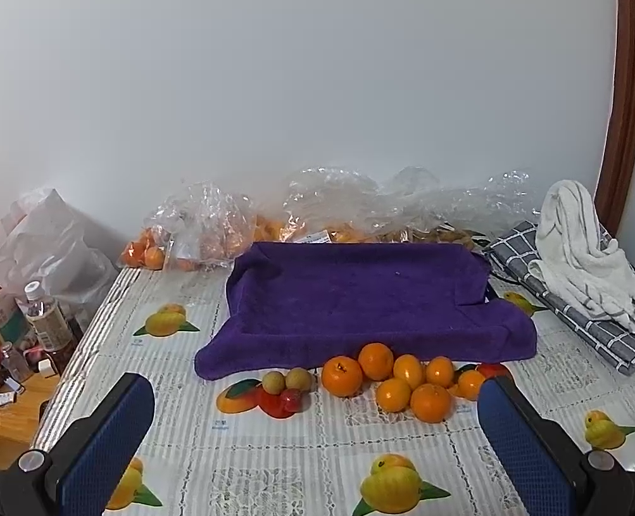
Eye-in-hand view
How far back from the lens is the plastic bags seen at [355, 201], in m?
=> 0.629 meters
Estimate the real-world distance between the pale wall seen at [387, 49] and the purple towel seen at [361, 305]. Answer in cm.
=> 41.3 centimeters
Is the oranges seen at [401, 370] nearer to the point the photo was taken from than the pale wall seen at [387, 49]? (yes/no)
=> yes
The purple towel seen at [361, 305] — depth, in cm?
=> 51.0 centimeters
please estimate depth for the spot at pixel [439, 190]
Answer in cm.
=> 61.1 centimeters
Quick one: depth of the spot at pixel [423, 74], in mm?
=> 586 millimeters
